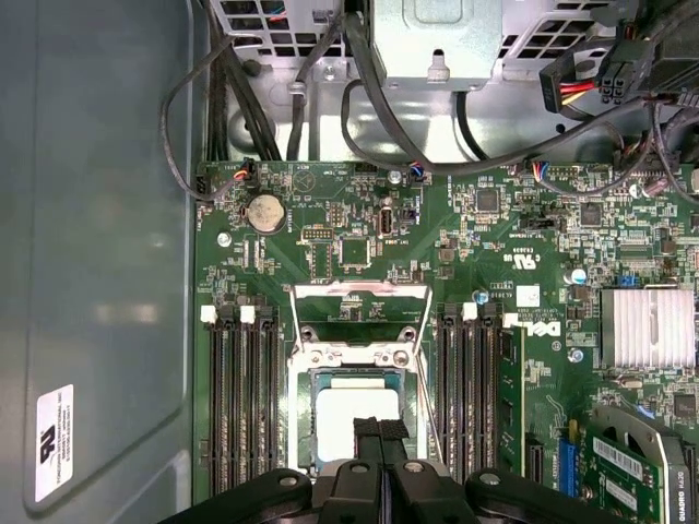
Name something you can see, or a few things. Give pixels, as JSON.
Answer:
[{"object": "cpu cover", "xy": [356, 288]}]

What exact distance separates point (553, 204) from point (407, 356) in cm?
11.7

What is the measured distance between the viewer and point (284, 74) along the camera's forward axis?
0.260 metres

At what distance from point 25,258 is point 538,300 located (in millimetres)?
230

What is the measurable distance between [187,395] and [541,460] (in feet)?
0.631

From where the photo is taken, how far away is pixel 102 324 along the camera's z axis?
0.506 feet

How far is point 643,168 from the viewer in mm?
237

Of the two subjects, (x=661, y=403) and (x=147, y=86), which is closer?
(x=147, y=86)

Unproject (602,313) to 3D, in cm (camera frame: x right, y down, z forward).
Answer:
(13.9, 2.6, 23.6)

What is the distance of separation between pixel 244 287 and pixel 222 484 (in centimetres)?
10.8

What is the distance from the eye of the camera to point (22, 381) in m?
0.116

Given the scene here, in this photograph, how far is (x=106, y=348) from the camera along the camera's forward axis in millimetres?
157

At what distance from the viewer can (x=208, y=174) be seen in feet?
0.790

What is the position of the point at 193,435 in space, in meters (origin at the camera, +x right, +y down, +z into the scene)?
(-0.086, 0.093, 0.237)

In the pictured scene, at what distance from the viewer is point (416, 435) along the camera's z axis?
9.29 inches

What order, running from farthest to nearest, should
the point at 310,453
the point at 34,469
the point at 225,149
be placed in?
the point at 225,149 → the point at 310,453 → the point at 34,469

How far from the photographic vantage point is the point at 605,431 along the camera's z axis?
205 mm
